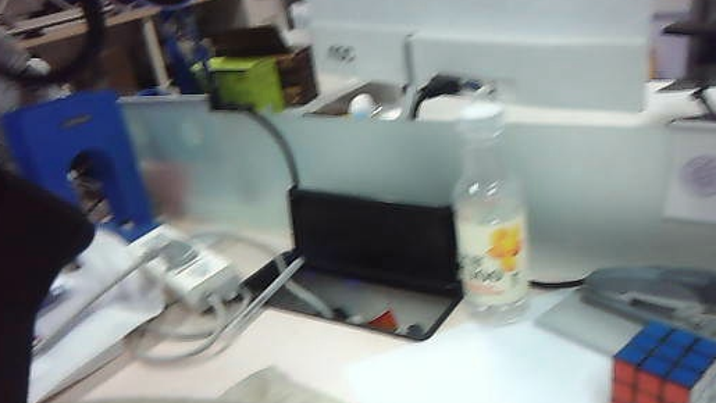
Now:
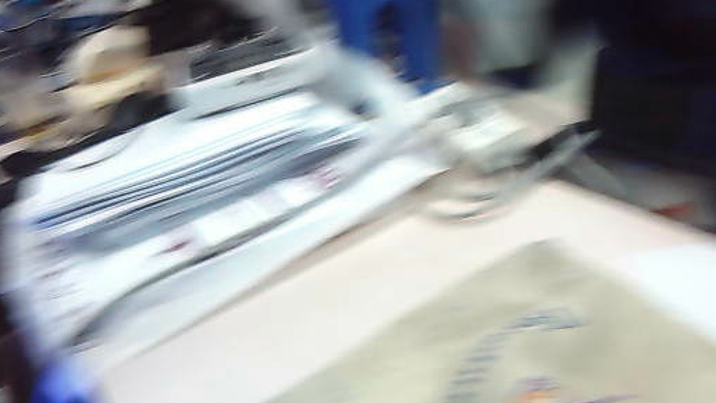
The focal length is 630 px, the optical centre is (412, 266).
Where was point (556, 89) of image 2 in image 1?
[265, 222]
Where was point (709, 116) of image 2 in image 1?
[390, 236]
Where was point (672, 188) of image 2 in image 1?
[372, 301]
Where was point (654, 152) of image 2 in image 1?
[354, 270]
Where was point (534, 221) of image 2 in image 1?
[252, 351]
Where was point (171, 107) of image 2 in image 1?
out of view
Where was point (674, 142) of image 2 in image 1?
[369, 260]
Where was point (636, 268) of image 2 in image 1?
[346, 380]
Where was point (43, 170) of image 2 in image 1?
out of view
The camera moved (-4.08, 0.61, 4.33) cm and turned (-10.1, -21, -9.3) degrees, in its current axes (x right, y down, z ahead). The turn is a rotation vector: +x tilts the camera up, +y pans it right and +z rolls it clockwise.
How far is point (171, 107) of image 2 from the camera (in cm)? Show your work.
Match in image 1: out of view, so can't triangulate
Depth by eye ≈ 85.4 cm
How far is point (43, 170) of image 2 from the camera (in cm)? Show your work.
Match in image 1: out of view, so can't triangulate
Depth by eye ≈ 73.3 cm
